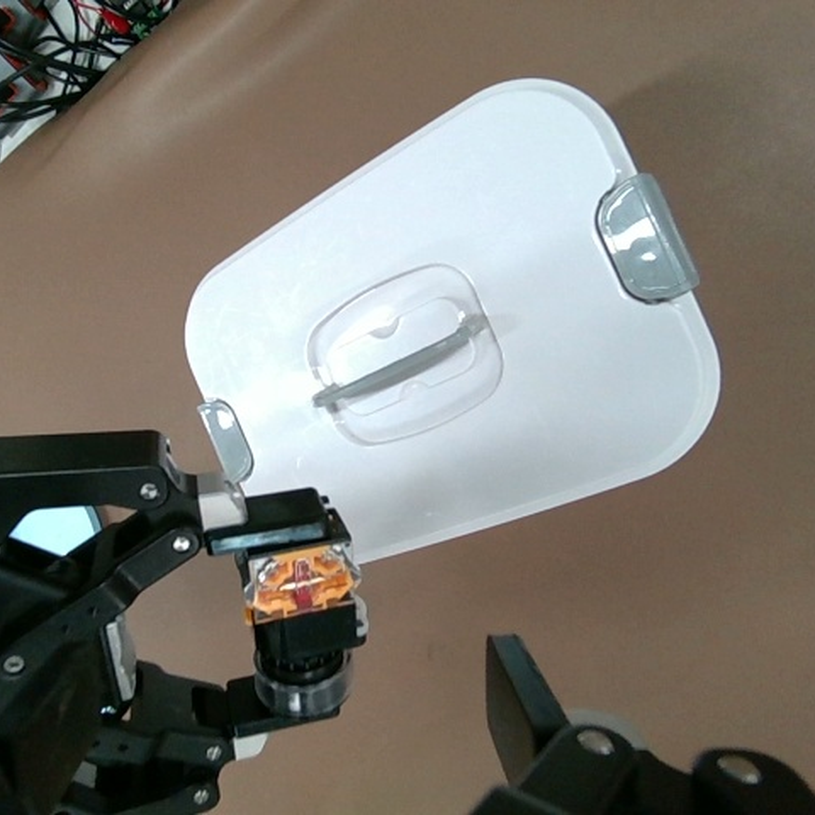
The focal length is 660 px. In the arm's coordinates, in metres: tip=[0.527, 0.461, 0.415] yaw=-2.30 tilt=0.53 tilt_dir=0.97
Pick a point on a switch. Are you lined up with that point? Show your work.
Switch: pixel (299, 591)
Spot straight below the gripper: (536, 437)
Error right in the image: about -0.049 m
Error up in the image: about -0.029 m
Image right, in the arm's axes = (cos(yaw), sin(yaw)) = (cos(-2.30), sin(-2.30)) = (-0.666, -0.746)
Image up, in the arm's axes = (-sin(yaw), cos(yaw)) = (0.746, -0.666)
Move = error right * image right + error up * image up = -0.049 * (-0.666, -0.746) + (-0.029) * (0.746, -0.666) = (0.011, 0.056) m
New position = tip + move = (0.527, 0.461) + (0.011, 0.056) = (0.538, 0.517) m
Distance to move = sqrt(0.011^2 + 0.056^2) = 0.057 m
Lined up (within 0.02 m)? 0.057 >= 0.02, so no
